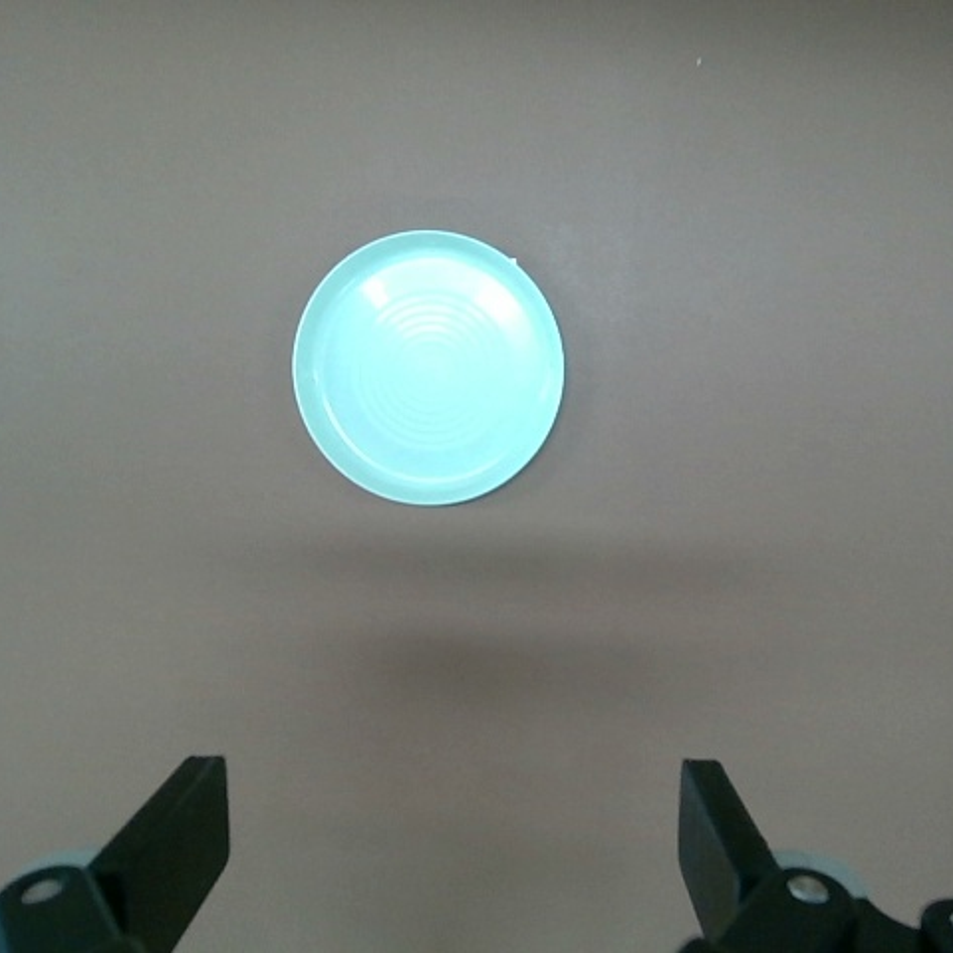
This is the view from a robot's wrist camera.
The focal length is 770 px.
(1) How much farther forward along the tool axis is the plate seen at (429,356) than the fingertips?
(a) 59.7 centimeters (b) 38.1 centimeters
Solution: (b) 38.1 centimeters
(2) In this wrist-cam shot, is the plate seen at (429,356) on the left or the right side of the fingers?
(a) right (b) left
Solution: (b) left
